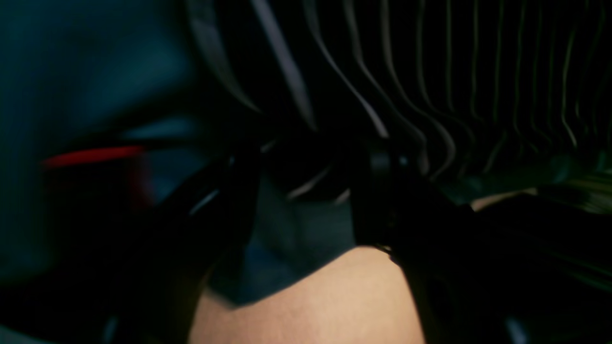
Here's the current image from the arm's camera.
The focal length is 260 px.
Would point (122, 95) be more than 0.075 meters from the camera in this shot?
yes
i need the depth for point (13, 195)
approx. 0.099 meters
Between point (16, 106) and point (13, 195), what's the distance?
approx. 0.035 meters
Judging from the image, how far is point (353, 317) from point (135, 153)?
approx. 0.178 meters
Which is closer: point (16, 106), point (353, 317)?
point (16, 106)
